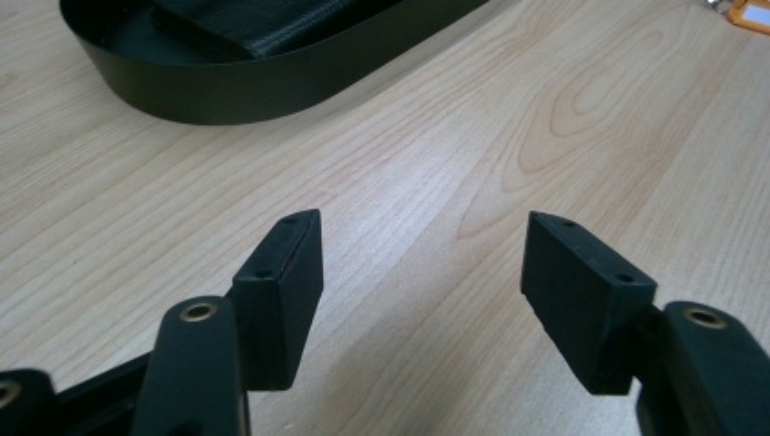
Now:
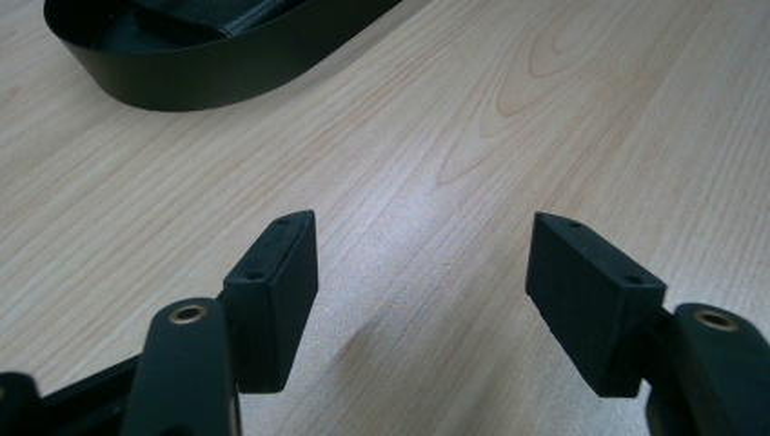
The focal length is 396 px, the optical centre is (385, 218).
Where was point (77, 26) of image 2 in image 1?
[90, 18]
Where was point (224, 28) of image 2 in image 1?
[250, 45]
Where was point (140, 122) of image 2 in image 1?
[150, 130]
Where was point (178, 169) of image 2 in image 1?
[188, 187]
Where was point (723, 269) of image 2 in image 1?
hidden
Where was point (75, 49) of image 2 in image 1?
[86, 45]
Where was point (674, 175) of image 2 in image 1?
[686, 253]
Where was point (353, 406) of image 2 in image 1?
out of view
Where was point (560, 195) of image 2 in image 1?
hidden
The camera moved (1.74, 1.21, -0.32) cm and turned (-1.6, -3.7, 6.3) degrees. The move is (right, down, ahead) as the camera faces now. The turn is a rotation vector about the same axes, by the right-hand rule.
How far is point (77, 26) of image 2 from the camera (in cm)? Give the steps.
Same point in image 1: (90, 18)
Lens distortion: small
Corrected for the turn = (90, 18) rotated by (1.6, 3.7, -6.3) degrees = (105, 45)
Parallax in x = 105 - 77 = 28 px
Pixels from centre = 105 - 385 = -280 px
Depth = (focal length · move right - pixels from centre · move ahead) / parallax = (396 · 1.74 - (-280) · (-0.32)) / 28 = (689.04 - 89.6) / 28 = 599.44 / 28 = 21.4 cm
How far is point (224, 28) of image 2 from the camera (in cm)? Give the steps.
Same point in image 1: (250, 45)
Lens distortion: small
Corrected for the turn = (250, 45) rotated by (1.6, 3.7, -6.3) degrees = (258, 50)
Parallax in x = 258 - 224 = 34 px
Pixels from centre = 258 - 385 = -127 px
Depth = (focal length · move right - pixels from centre · move ahead) / parallax = (396 · 1.74 - (-127) · (-0.32)) / 34 = (689.04 - 40.64) / 34 = 648.4 / 34 = 19.1 cm
